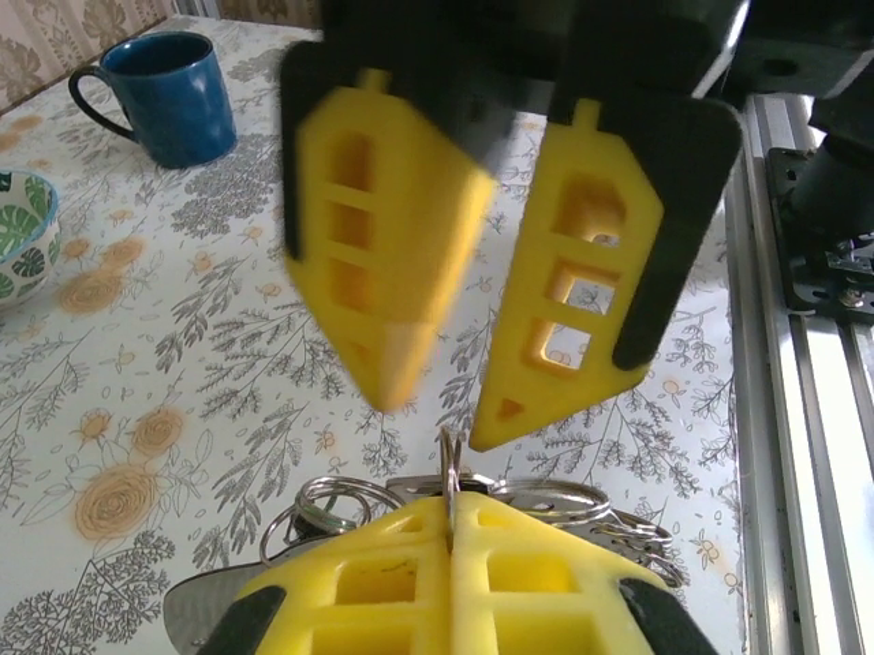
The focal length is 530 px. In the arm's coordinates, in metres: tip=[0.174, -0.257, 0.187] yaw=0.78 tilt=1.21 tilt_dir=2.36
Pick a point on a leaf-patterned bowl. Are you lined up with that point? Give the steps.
Leaf-patterned bowl: pixel (29, 197)
Spot straight below the gripper: below the image
Gap right in the image ~ -0.302 m
Gap up in the image ~ 0.288 m
Image right, in the arm's axes = (cos(yaw), sin(yaw)) = (cos(0.78), sin(0.78)) = (0.711, 0.703)
Image up, in the arm's axes = (-sin(yaw), cos(yaw)) = (-0.703, 0.711)
Move = gap right * image right + gap up * image up = -0.302 * (0.711, 0.703) + 0.288 * (-0.703, 0.711) = (-0.417, -0.008) m
Target = tip + move = (0.174, -0.257) + (-0.417, -0.008) = (-0.243, -0.265) m
Length of the move = sqrt((-0.417)**2 + (-0.008)**2) = 0.417 m
Lined up (within 0.02 m)? 0.417 >= 0.02, so no
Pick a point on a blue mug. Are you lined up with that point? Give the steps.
Blue mug: pixel (165, 81)
Spot straight below the gripper: below the image
Gap right in the image ~ -0.221 m
Gap up in the image ~ 0.383 m
Image right, in the arm's axes = (cos(yaw), sin(yaw)) = (cos(0.78), sin(0.78)) = (0.711, 0.703)
Image up, in the arm's axes = (-sin(yaw), cos(yaw)) = (-0.703, 0.711)
Move = gap right * image right + gap up * image up = -0.221 * (0.711, 0.703) + 0.383 * (-0.703, 0.711) = (-0.426, 0.117) m
Target = tip + move = (0.174, -0.257) + (-0.426, 0.117) = (-0.252, -0.140) m
Length of the move = sqrt((-0.426)**2 + 0.117**2) = 0.442 m
Lined up (within 0.02 m)? 0.442 >= 0.02, so no
